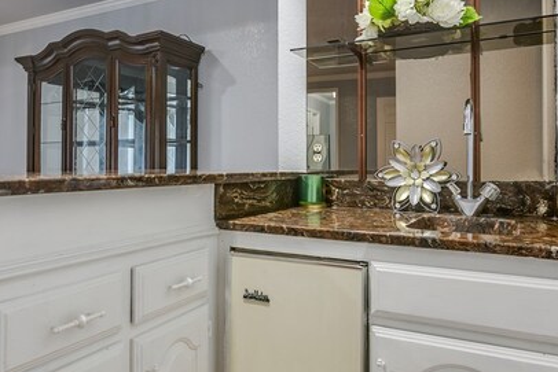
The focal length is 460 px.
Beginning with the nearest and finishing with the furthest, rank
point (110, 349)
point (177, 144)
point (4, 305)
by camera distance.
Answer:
point (4, 305) < point (110, 349) < point (177, 144)

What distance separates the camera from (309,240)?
1282 millimetres

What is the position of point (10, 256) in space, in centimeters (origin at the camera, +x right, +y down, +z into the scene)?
(-50, 13, 84)

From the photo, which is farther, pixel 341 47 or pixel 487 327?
pixel 341 47

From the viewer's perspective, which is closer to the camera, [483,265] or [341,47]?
[483,265]

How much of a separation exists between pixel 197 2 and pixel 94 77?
0.97 meters

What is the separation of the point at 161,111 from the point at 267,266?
200 cm

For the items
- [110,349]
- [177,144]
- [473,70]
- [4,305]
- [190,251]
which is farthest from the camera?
[177,144]

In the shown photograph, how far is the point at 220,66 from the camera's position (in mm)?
3350

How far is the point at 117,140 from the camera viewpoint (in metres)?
3.18

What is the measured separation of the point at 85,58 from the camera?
3.27m

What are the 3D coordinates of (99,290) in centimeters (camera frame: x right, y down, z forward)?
(-40, 23, 102)

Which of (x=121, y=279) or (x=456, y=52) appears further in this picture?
(x=456, y=52)

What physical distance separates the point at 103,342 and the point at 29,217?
34 cm

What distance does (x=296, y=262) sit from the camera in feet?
4.23

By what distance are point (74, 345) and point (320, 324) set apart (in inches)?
24.2

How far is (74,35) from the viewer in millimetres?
3256

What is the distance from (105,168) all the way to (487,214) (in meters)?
2.59

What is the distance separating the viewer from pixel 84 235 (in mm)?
990

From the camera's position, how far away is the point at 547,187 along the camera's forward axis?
4.99 feet

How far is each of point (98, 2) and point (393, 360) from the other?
3719 millimetres

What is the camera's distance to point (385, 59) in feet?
5.77

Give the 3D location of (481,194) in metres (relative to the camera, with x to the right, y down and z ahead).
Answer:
(0.64, 0.02, 1.50)
